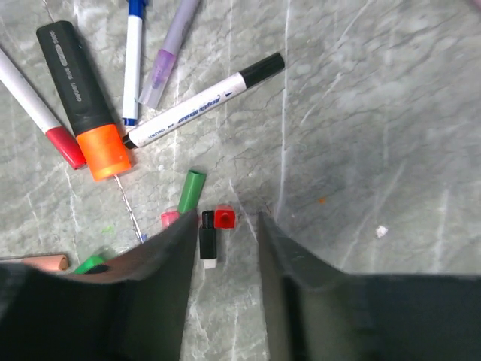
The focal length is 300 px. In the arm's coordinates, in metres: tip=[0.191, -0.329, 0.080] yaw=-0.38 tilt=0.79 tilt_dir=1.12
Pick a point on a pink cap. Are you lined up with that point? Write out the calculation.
Pink cap: at (58, 135)
Spot straight below the gripper: (226, 199)
Error right in the image ≈ -0.113 m
Error up in the image ≈ 0.044 m
Image right, in the arm's axes = (cos(yaw), sin(yaw)) = (cos(-0.38), sin(-0.38)) = (0.929, -0.371)
Image up, in the arm's axes = (-sin(yaw), cos(yaw)) = (0.371, 0.929)
Move = error right × image right + error up × image up = -0.113 × (0.929, -0.371) + 0.044 × (0.371, 0.929) = (-0.089, 0.083) m
Target = tip + move = (0.191, -0.329) + (-0.089, 0.083) = (0.102, -0.246) m
Length of the move = √((-0.089)² + 0.083²) = 0.122 m
Lined up (within 0.02 m)? 0.122 ≥ 0.02, so no
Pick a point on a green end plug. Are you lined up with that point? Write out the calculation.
Green end plug: at (196, 178)
Spot straight below the gripper: (226, 199)
Error right in the image ≈ -0.020 m
Error up in the image ≈ 0.015 m
Image right, in the arm's axes = (cos(yaw), sin(yaw)) = (cos(-0.38), sin(-0.38)) = (0.929, -0.371)
Image up, in the arm's axes = (-sin(yaw), cos(yaw)) = (0.371, 0.929)
Move = error right × image right + error up × image up = -0.020 × (0.929, -0.371) + 0.015 × (0.371, 0.929) = (-0.013, 0.021) m
Target = tip + move = (0.191, -0.329) + (-0.013, 0.021) = (0.178, -0.308) m
Length of the move = √((-0.013)² + 0.021²) = 0.025 m
Lined up (within 0.02 m)? 0.025 ≥ 0.02, so no
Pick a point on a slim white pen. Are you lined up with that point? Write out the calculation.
Slim white pen: at (237, 83)
Spot straight below the gripper: (226, 199)
Error right in the image ≈ 0.008 m
Error up in the image ≈ 0.080 m
Image right, in the arm's axes = (cos(yaw), sin(yaw)) = (cos(-0.38), sin(-0.38)) = (0.929, -0.371)
Image up, in the arm's axes = (-sin(yaw), cos(yaw)) = (0.371, 0.929)
Move = error right × image right + error up × image up = 0.008 × (0.929, -0.371) + 0.080 × (0.371, 0.929) = (0.037, 0.071) m
Target = tip + move = (0.191, -0.329) + (0.037, 0.071) = (0.228, -0.258) m
Length of the move = √(0.037² + 0.071²) = 0.080 m
Lined up (within 0.02 m)? 0.080 ≥ 0.02, so no
